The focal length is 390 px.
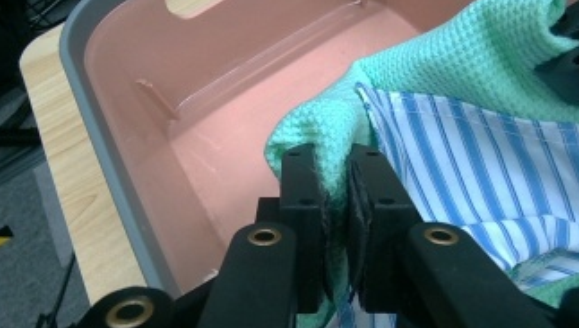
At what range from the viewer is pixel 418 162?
129 mm

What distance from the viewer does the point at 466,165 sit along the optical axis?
0.126 meters

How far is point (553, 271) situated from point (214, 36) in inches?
8.43

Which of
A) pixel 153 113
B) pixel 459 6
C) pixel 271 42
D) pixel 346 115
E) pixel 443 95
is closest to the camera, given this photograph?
pixel 346 115

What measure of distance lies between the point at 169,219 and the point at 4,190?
4.114 ft

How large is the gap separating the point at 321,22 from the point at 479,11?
0.547 ft

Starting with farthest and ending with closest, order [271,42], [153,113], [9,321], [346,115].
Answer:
[9,321] → [271,42] → [153,113] → [346,115]

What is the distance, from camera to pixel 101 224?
239 mm

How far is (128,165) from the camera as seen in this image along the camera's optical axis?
6.21 inches

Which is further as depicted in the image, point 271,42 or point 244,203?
point 271,42

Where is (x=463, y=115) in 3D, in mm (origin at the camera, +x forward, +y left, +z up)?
(126, -57, 16)

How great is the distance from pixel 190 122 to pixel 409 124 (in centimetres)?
16.6

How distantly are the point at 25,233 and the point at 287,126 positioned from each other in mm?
1195

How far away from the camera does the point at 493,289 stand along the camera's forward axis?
0.187 feet

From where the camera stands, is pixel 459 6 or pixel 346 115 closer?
pixel 346 115

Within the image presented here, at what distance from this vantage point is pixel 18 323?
93.5 cm

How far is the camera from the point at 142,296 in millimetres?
62

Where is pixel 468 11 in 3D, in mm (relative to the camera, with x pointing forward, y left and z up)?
(122, -56, 48)

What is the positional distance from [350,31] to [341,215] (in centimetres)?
19.9

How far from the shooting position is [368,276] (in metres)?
0.081

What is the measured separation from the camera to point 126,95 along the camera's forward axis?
21.8cm

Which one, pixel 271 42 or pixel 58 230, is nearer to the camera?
pixel 271 42

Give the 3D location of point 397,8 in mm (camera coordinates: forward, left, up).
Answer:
(260, -71, 103)
